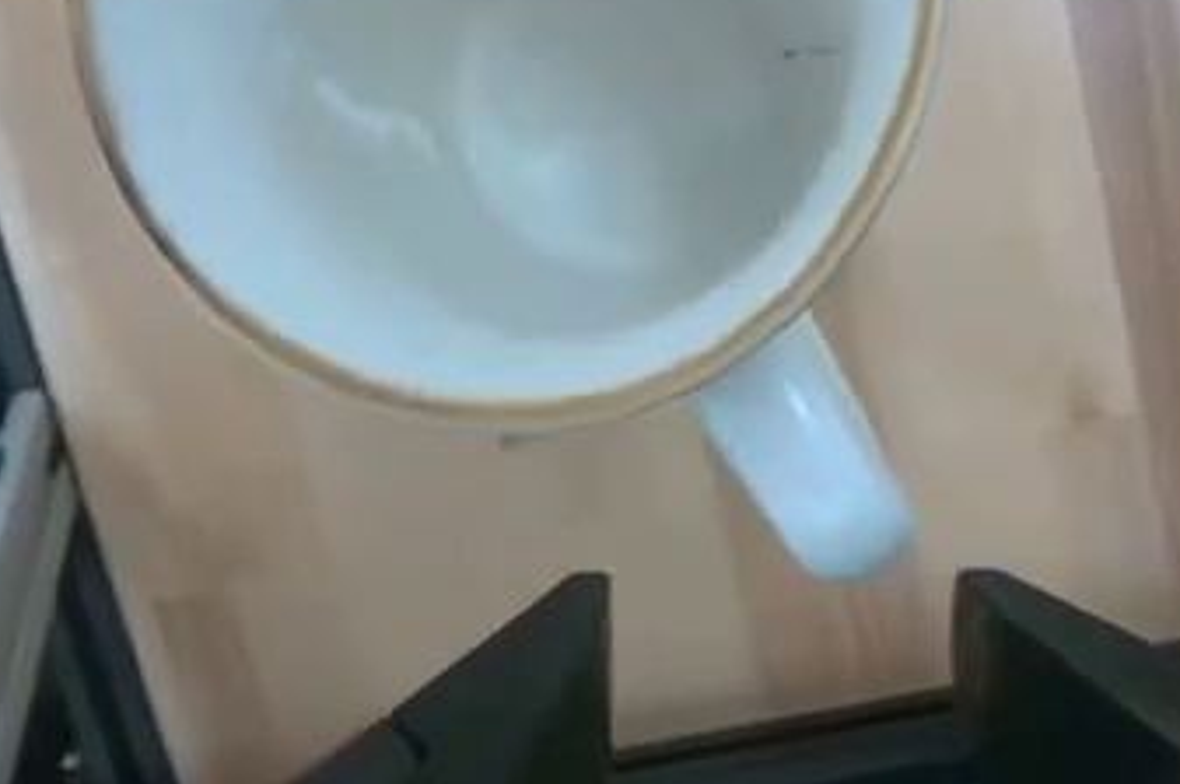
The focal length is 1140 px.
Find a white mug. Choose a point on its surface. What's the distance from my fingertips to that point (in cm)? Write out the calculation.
Where the fingertips would meet: pixel (787, 608), depth ≈ 10.9 cm
White mug: pixel (505, 22), depth ≈ 23.4 cm
Forward = object depth − fingertip depth = 23.4 − 10.9 = 12.5 cm
Right of the fingertips ≈ -4.6 cm
Down from the fingertips ≈ -10.0 cm
Total distance = √(forward² + right² + down²) = √(12.5² + (-4.6)² + (-10.0)²) = 16.7 cm
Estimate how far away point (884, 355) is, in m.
0.238
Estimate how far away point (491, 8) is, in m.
0.233
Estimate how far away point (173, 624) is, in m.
0.265
